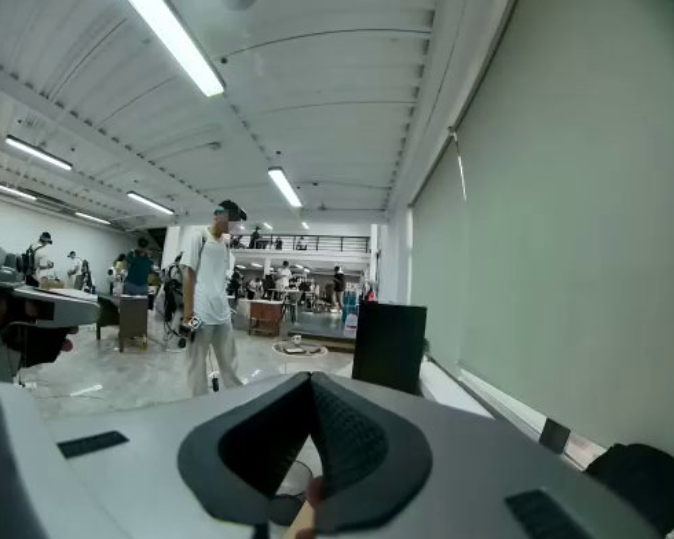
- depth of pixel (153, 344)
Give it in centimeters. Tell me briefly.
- Pixel (153, 344) appears at a camera distance of 238.1 cm.
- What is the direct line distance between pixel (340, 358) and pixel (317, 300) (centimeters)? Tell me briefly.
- The actual distance between pixel (340, 358) and pixel (317, 300) is close to 177.2 cm.
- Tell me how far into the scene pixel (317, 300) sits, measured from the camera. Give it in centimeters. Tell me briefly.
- Looking through the camera, pixel (317, 300) is about 485.9 cm away.
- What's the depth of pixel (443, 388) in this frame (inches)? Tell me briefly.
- The range from the camera to pixel (443, 388) is 57.1 in.
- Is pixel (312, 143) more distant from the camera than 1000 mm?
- Yes
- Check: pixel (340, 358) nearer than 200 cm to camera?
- No
